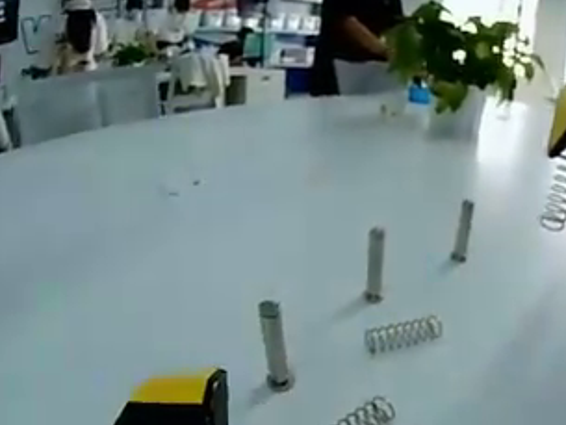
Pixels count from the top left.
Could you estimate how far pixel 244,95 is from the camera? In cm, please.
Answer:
313.2
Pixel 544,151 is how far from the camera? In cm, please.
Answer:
76.9
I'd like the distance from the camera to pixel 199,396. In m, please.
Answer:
0.099
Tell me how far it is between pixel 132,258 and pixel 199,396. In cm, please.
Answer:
29.6
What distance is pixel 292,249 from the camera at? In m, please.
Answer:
0.377
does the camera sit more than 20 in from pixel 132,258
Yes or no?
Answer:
no
